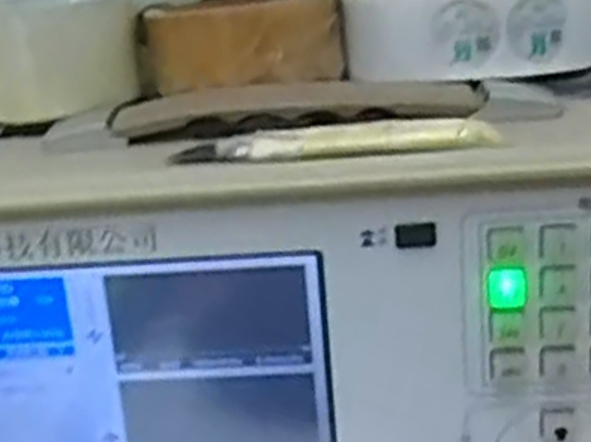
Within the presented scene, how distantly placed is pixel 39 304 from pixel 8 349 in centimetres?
2.3

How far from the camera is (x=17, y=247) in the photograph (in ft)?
1.18

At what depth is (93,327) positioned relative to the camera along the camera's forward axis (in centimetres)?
37.1

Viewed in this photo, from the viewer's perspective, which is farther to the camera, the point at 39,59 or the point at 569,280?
the point at 39,59

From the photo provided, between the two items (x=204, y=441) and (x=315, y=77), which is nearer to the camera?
(x=204, y=441)

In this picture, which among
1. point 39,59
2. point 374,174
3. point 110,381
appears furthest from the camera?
point 39,59

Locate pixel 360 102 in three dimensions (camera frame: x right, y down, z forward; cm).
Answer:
(2.4, -4.5, 39.3)

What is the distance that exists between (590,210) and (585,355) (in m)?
0.05

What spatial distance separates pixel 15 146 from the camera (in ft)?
1.35

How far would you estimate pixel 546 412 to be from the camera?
375 millimetres

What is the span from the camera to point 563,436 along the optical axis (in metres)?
0.37

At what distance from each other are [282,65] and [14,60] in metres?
0.11

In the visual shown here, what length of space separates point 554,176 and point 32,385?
0.20 m

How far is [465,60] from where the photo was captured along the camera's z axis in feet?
1.34

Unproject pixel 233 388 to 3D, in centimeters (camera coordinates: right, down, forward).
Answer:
(-2.3, 6.1, 37.9)

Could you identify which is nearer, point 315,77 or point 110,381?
point 110,381

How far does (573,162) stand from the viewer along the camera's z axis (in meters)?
0.34

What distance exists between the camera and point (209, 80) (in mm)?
429

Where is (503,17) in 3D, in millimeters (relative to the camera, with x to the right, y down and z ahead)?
(80, -79, 405)

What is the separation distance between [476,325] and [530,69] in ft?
0.35

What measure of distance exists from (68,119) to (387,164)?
0.14m

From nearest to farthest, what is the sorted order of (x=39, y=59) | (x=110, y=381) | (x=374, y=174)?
1. (x=374, y=174)
2. (x=110, y=381)
3. (x=39, y=59)

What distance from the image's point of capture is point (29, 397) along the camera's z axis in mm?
382
